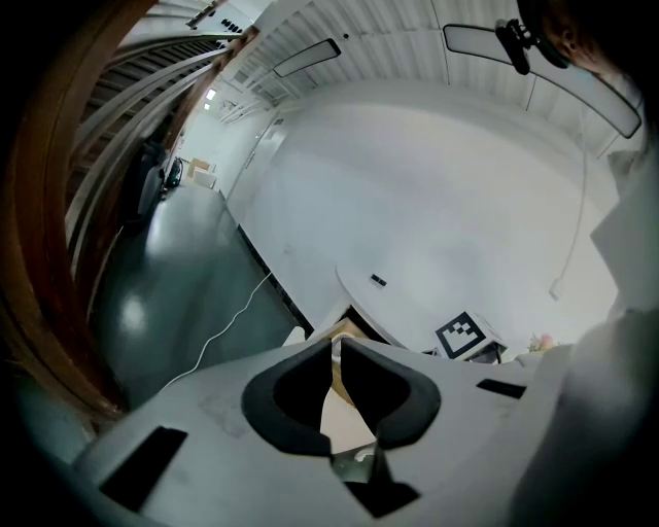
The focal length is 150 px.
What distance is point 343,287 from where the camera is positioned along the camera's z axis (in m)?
0.388

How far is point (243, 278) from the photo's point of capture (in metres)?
1.291

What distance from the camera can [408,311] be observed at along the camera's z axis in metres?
0.583

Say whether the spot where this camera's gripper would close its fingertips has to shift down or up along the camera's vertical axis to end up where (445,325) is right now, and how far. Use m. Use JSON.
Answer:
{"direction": "down", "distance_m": 0.032}

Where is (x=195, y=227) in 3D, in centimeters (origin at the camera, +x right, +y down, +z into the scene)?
(-158.0, -40.7, 142.9)

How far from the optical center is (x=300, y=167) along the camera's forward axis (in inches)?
58.00

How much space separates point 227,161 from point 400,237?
456.3cm

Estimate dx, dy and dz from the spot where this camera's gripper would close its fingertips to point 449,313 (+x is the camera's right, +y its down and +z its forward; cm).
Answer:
(62.1, 21.7, 59.6)

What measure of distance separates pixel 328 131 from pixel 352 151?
507 millimetres

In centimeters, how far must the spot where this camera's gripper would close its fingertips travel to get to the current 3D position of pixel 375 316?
25.5

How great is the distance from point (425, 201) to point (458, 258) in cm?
39.3

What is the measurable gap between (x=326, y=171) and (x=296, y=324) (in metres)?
1.343

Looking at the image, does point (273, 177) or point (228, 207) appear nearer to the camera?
point (273, 177)

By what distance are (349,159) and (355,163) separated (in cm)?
8.7

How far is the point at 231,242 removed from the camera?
1661 millimetres

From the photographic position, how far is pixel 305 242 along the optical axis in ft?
4.261

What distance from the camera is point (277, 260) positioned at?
146.3cm

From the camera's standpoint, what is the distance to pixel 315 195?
1306 mm

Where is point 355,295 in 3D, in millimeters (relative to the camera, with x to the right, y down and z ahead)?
(57, 80, 375)

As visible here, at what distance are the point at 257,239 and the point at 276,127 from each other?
1968mm

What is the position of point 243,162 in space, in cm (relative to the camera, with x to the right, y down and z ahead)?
(-169.2, -192.8, 242.0)

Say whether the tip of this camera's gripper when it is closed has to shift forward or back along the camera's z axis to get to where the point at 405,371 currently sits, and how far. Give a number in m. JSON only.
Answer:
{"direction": "back", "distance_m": 0.048}

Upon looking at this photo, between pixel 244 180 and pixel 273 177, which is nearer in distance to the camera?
pixel 273 177

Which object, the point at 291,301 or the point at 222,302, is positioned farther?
the point at 291,301

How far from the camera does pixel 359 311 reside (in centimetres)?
34.2

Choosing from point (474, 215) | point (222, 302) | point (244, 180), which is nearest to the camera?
point (474, 215)

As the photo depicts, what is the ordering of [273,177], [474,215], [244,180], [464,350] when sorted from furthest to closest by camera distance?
[244,180], [273,177], [474,215], [464,350]
